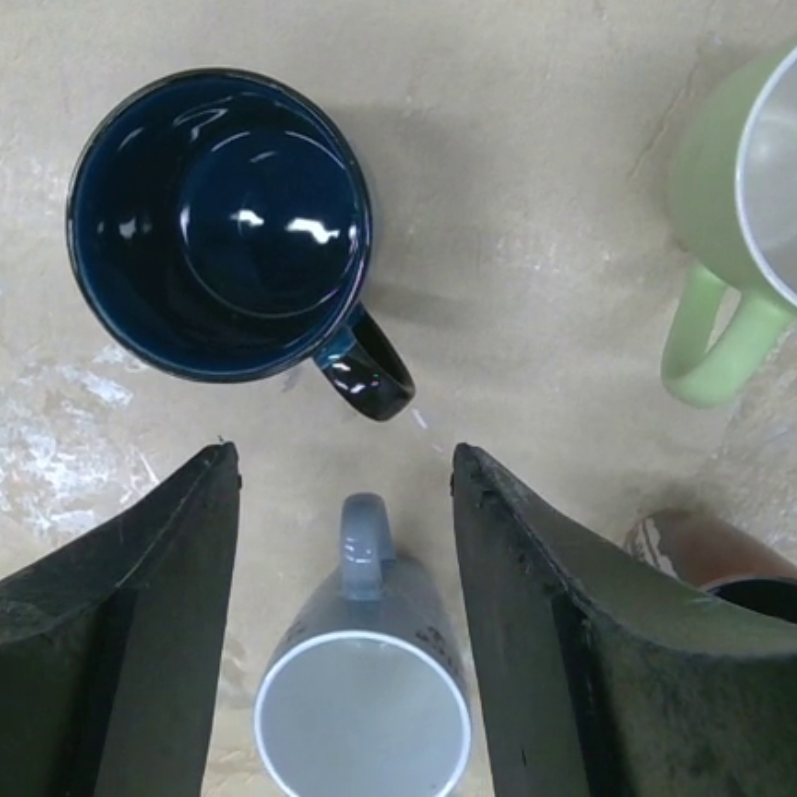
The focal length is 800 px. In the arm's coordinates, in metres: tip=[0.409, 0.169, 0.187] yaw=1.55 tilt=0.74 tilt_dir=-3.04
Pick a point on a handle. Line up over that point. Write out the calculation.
Handle: pixel (360, 362)
Spot straight below the gripper: (380, 425)
Error right in the image ≈ -0.005 m
Error up in the image ≈ 0.020 m
Image right, in the arm's axes = (cos(yaw), sin(yaw)) = (cos(1.55), sin(1.55)) = (0.021, 1.000)
Image up, in the arm's axes = (-sin(yaw), cos(yaw)) = (-1.000, 0.021)
Move = error right * image right + error up * image up = -0.005 * (0.021, 1.000) + 0.020 * (-1.000, 0.021) = (-0.020, -0.005) m
New position = tip + move = (0.409, 0.169) + (-0.020, -0.005) = (0.389, 0.164) m
Distance to move = sqrt((-0.020)^2 + (-0.005)^2) = 0.021 m
Lined up already (within 0.02 m)? 0.021 >= 0.02, so no
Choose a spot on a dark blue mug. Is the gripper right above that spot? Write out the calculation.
Dark blue mug: pixel (218, 220)
Spot straight below the gripper: (380, 425)
Error right in the image ≈ -0.067 m
Error up in the image ≈ 0.069 m
Image right, in the arm's axes = (cos(yaw), sin(yaw)) = (cos(1.55), sin(1.55)) = (0.021, 1.000)
Image up, in the arm's axes = (-sin(yaw), cos(yaw)) = (-1.000, 0.021)
Move = error right * image right + error up * image up = -0.067 * (0.021, 1.000) + 0.069 * (-1.000, 0.021) = (-0.070, -0.066) m
New position = tip + move = (0.409, 0.169) + (-0.070, -0.066) = (0.339, 0.103) m
Distance to move = sqrt((-0.070)^2 + (-0.066)^2) = 0.096 m
Lined up (within 0.02 m)? 0.096 >= 0.02, so no
